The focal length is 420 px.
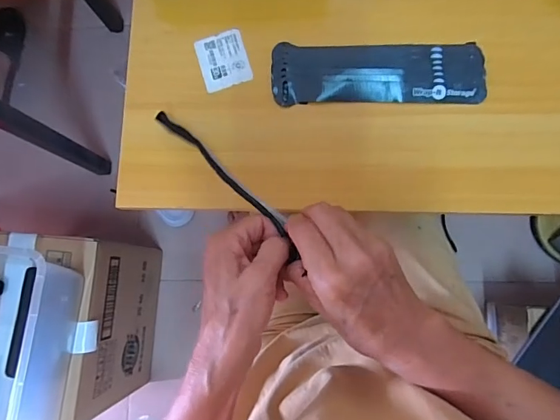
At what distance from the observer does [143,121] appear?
41.7 centimetres

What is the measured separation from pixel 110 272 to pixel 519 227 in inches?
30.48

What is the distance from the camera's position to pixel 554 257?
0.835 metres

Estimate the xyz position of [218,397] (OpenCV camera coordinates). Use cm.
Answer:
(-4.1, 12.3, 27.7)

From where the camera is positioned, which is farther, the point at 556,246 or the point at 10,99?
the point at 10,99

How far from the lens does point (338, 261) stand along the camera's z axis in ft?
0.867

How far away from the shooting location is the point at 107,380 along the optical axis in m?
0.706

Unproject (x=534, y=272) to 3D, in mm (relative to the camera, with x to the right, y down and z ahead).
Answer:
(501, 124, 847)

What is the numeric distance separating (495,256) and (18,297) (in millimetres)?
852

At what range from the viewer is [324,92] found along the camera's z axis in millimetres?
415

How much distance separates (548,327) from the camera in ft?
2.199

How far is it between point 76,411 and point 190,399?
450 mm

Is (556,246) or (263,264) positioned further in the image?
(556,246)

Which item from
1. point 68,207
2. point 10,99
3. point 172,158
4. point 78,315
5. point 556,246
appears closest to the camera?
point 172,158

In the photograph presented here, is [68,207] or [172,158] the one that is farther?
[68,207]

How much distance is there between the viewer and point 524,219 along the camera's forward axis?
0.853 meters

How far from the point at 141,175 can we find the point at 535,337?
25.16 inches

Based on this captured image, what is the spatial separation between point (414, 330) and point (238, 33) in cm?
33.2

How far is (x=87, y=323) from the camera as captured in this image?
62.5cm

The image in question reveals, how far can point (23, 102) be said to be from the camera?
41.40 inches

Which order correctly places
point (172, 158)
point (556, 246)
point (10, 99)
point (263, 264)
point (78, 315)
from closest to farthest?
point (263, 264) < point (172, 158) < point (78, 315) < point (556, 246) < point (10, 99)

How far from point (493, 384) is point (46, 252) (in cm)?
61.5

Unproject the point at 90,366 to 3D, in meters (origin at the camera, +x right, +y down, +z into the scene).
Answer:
(-0.289, 0.239, 0.639)
